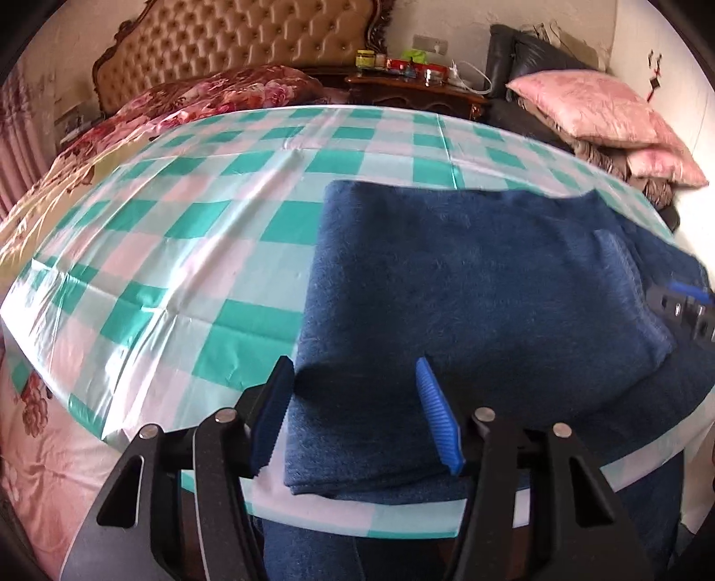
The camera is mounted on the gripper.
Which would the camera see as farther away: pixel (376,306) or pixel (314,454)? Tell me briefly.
Pixel (376,306) is further.

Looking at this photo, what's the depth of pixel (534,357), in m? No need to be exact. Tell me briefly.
That's 0.13 m.

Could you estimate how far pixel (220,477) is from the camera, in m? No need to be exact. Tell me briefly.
Its depth is about 0.05 m.

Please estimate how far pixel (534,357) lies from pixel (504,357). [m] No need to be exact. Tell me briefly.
approx 0.02 m

